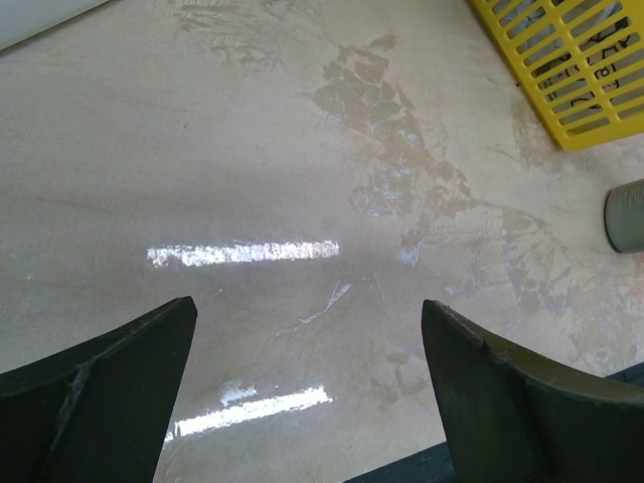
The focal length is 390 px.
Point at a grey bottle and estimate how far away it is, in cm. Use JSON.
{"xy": [625, 201], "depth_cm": 42.1}
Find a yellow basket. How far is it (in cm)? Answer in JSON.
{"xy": [574, 52], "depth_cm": 35.3}
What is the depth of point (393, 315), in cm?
28.8
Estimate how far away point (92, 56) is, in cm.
22.9
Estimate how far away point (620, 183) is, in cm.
47.0
